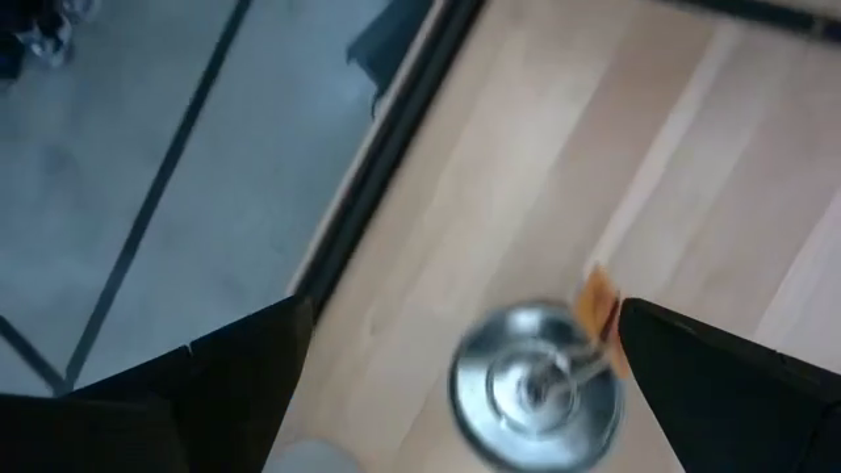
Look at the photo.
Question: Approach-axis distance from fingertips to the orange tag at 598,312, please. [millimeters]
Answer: 60 mm

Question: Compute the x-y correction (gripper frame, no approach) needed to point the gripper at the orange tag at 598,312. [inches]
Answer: 2.4 in right; 1.3 in down

